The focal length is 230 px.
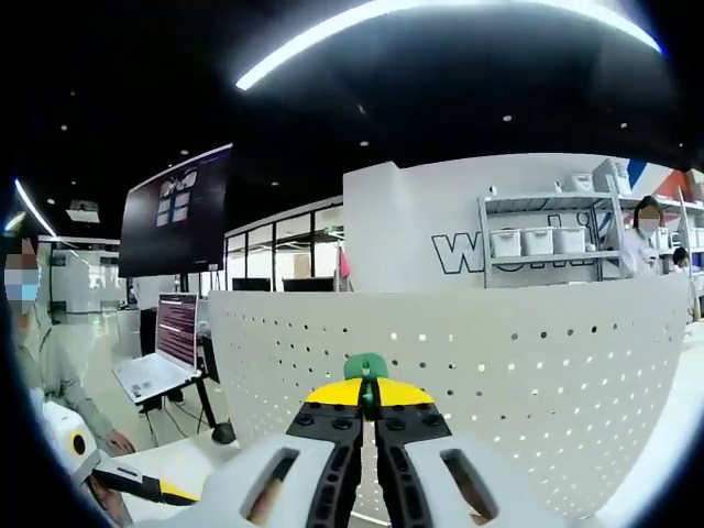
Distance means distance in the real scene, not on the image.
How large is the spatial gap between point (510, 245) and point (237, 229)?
5457 millimetres

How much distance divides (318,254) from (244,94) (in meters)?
2.81

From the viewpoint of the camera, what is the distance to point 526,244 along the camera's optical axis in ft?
5.49

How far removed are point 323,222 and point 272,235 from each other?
4.208ft

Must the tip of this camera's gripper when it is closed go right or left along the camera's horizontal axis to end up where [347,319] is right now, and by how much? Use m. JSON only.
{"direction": "left", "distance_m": 0.029}

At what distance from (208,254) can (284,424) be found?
1.435 ft

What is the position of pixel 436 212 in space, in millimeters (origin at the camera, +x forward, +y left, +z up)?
(2579, -827, 676)

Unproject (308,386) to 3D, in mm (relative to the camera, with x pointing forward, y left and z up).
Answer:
(247, 67, -138)

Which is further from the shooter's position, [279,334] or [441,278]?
[441,278]

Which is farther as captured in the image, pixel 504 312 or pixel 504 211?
pixel 504 211

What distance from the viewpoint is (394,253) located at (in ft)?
8.71

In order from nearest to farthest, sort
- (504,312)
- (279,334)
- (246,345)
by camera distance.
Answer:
(504,312)
(279,334)
(246,345)

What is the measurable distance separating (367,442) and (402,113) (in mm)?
2591

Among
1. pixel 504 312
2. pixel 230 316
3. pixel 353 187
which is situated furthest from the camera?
pixel 353 187

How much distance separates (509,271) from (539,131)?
66.36 inches

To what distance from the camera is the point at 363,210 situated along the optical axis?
112.11 inches

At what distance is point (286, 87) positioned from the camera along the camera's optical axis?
1587 millimetres

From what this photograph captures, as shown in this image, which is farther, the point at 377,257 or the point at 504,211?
the point at 377,257

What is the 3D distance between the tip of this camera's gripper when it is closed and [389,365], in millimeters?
80

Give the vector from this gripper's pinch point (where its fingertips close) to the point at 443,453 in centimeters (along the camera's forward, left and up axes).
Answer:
(-7.7, -1.2, 0.1)

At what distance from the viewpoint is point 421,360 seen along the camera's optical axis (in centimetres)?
18.7

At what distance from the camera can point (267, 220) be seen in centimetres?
449.1

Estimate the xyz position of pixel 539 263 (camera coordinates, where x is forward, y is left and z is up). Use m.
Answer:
(1.910, -1.790, 0.075)

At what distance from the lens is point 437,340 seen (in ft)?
0.60

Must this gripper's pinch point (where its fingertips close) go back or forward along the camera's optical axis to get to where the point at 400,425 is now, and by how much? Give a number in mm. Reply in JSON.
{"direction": "back", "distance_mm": 61}

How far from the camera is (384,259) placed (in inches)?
106.21

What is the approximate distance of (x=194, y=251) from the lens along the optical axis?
19.32 inches
